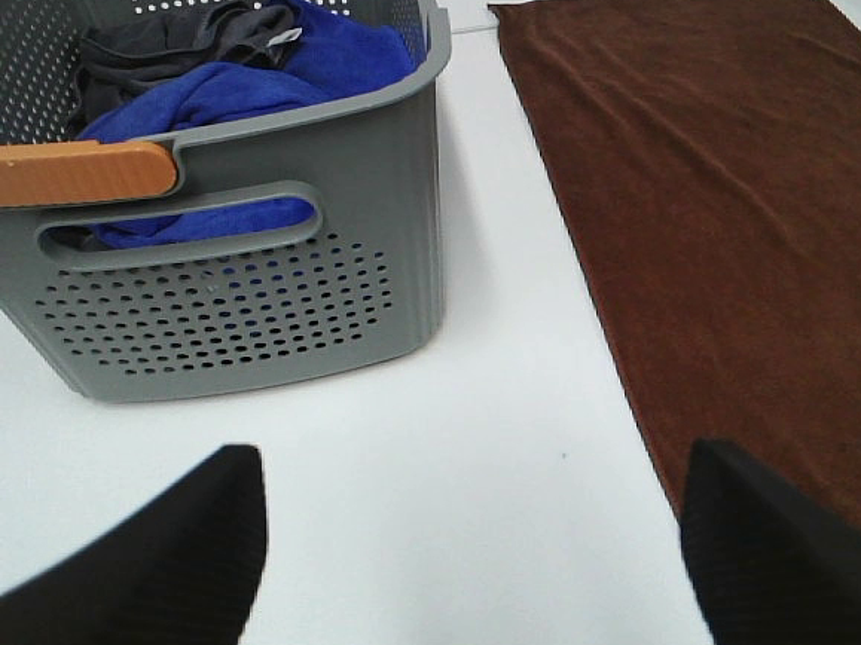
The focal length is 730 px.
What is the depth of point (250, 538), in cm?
11.2
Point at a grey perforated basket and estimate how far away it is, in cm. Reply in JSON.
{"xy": [332, 293], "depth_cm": 38.5}
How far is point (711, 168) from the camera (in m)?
0.567
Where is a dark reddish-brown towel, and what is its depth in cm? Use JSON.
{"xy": [748, 167], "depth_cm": 56.9}
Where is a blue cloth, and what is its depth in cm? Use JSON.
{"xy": [345, 58], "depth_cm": 55.6}
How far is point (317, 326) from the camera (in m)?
0.401
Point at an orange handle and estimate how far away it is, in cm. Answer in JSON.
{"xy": [70, 171], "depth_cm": 28.5}
